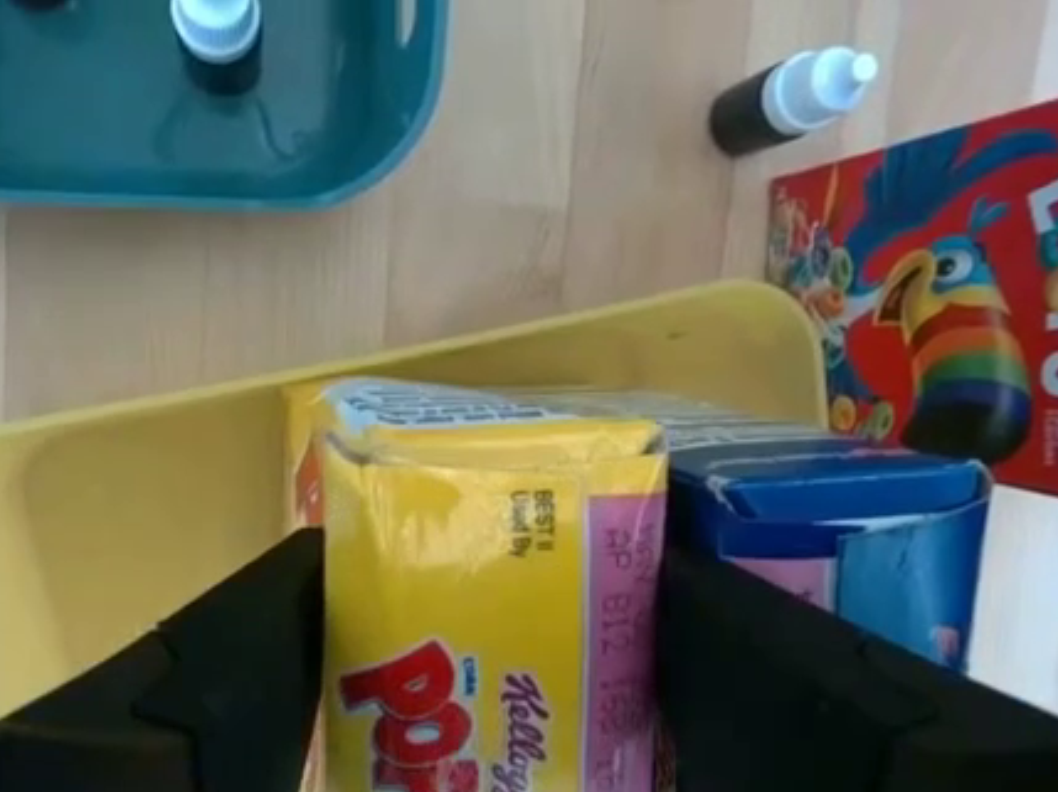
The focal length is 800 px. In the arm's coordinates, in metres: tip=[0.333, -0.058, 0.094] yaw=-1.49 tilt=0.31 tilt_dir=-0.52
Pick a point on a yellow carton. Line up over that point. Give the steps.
Yellow carton: at (494, 494)
Where the gripper would land: (494, 568)
Gap right in the picture ~ -0.007 m
Gap up in the picture ~ 0.016 m
Picture right, in the arm's axes = (cos(yaw), sin(yaw)) = (cos(-1.49), sin(-1.49)) = (0.081, -0.997)
Picture up, in the arm's axes = (-sin(yaw), cos(yaw)) = (0.997, 0.081)
Move = gap right * picture right + gap up * picture up = -0.007 * (0.081, -0.997) + 0.016 * (0.997, 0.081) = (0.015, 0.008) m
Goal = tip + move = (0.333, -0.058) + (0.015, 0.008) = (0.348, -0.050) m
Distance to move = sqrt(0.015**2 + 0.008**2) = 0.017 m
Lined up to begin with (within 0.02 m)? 0.017 < 0.02, so yes
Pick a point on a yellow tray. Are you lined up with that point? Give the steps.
Yellow tray: at (33, 534)
Where the gripper would land: (494, 568)
Gap right in the picture ~ -0.090 m
Gap up in the picture ~ -0.017 m (measured parallel to the ground, though from here the point appears above the landing spot)
Picture right, in the arm's axes = (cos(yaw), sin(yaw)) = (cos(-1.49), sin(-1.49)) = (0.081, -0.997)
Picture up, in the arm's axes = (-sin(yaw), cos(yaw)) = (0.997, 0.081)
Move = gap right * picture right + gap up * picture up = -0.090 * (0.081, -0.997) + (-0.017) * (0.997, 0.081) = (-0.024, 0.088) m
Goal = tip + move = (0.333, -0.058) + (-0.024, 0.088) = (0.309, 0.030) m
Distance to move = sqrt((-0.024)**2 + 0.088**2) = 0.091 m
Lined up (within 0.02 m)? 0.091 >= 0.02, so no
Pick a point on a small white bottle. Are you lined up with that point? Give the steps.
Small white bottle: at (800, 92)
Where the gripper would land: (494, 568)
Gap right in the picture ~ 0.092 m
Gap up in the picture ~ 0.089 m
Picture right, in the arm's axes = (cos(yaw), sin(yaw)) = (cos(-1.49), sin(-1.49)) = (0.081, -0.997)
Picture up, in the arm's axes = (-sin(yaw), cos(yaw)) = (0.997, 0.081)
Move = gap right * picture right + gap up * picture up = 0.092 * (0.081, -0.997) + 0.089 * (0.997, 0.081) = (0.096, -0.085) m
Goal = tip + move = (0.333, -0.058) + (0.096, -0.085) = (0.429, -0.143) m
Distance to move = sqrt(0.096**2 + (-0.085)**2) = 0.128 m
Lined up (within 0.02 m)? 0.128 >= 0.02, so no
